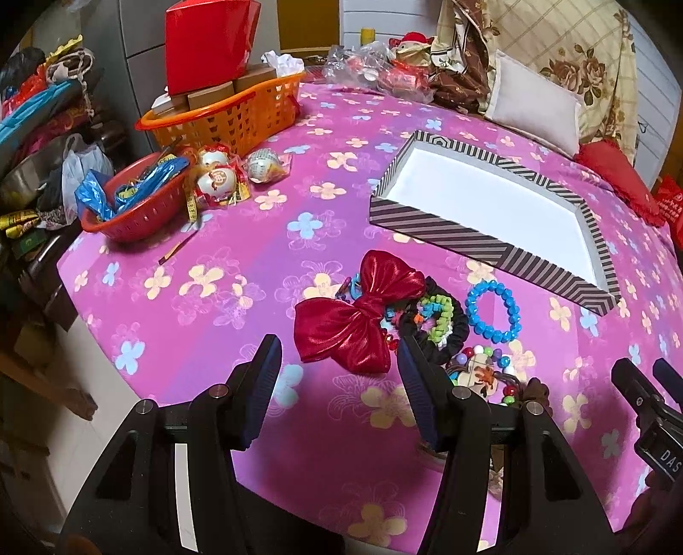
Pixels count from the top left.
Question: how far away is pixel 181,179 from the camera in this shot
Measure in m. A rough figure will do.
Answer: The camera is 0.26 metres from pixel 181,179.

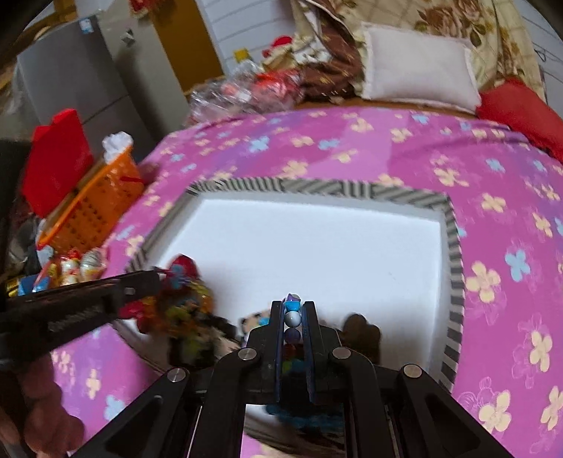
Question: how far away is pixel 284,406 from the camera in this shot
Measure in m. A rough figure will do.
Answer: The camera is 0.10 metres from pixel 284,406.

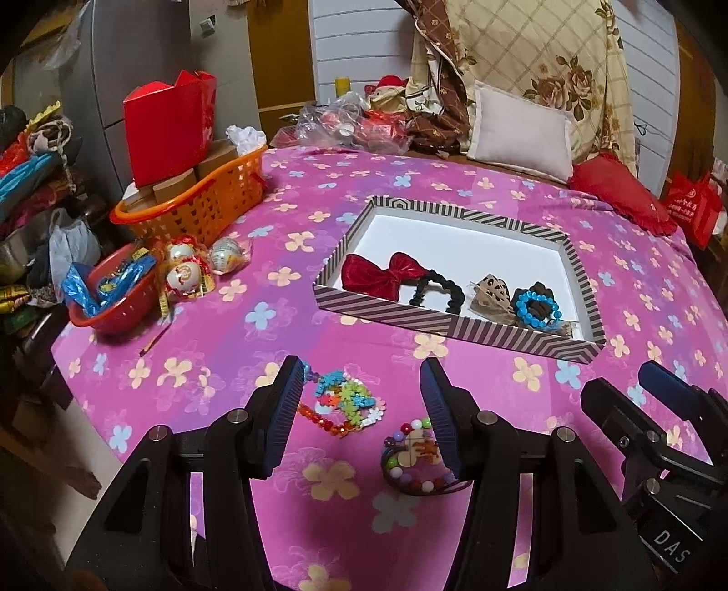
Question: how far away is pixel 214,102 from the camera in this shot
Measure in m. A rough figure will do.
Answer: The camera is 0.38 metres from pixel 214,102.

